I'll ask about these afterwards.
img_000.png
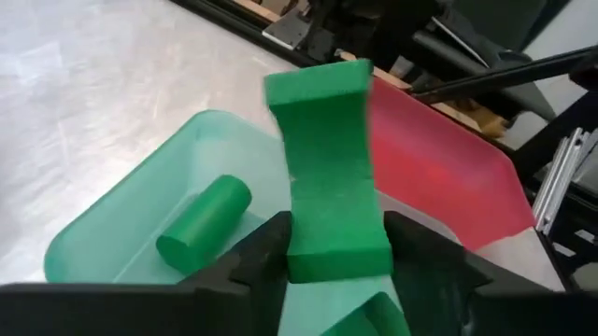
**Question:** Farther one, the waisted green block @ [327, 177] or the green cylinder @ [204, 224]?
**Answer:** The green cylinder

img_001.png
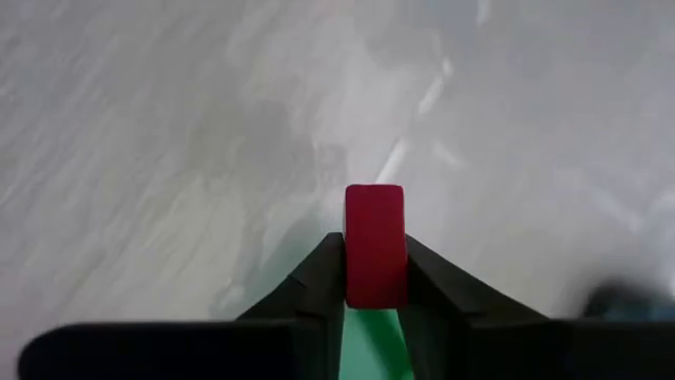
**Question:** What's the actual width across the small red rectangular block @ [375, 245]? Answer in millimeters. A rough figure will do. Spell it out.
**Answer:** Fifteen millimetres

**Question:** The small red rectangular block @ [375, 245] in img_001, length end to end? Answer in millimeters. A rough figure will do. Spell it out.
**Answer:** Thirty-one millimetres

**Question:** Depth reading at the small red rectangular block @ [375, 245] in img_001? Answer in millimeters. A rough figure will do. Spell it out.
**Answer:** Eighty-six millimetres

